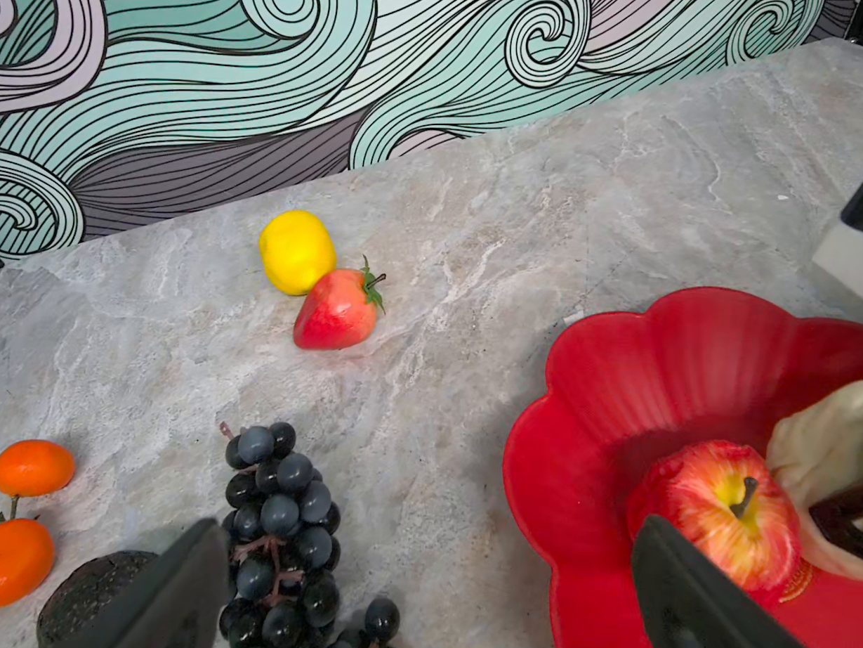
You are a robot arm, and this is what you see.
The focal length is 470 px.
Turn the image a quarter turn counterclockwise. Which of the lemon or the red apple would then be further left?
A. the red apple
B. the lemon
Answer: B.
Rejecting the object shown higher in the frame, which of the red apple or the lemon would be chosen?
A. the red apple
B. the lemon
Answer: A.
Judging by the camera image, is 'the gripper is not to the right of the lemon' true or false?
A. false
B. true
Answer: A.
For a person facing the camera, which one is on their left, the red apple or the lemon?
A. the lemon
B. the red apple
Answer: B.
Would you be wrong to say the red apple is in neither the centre nor the right of the picture?
A. yes
B. no
Answer: A.
To move the red scalloped fruit bowl at x=701, y=368 to the centre of the picture, should it be slid right or left?
A. right
B. left
Answer: B.
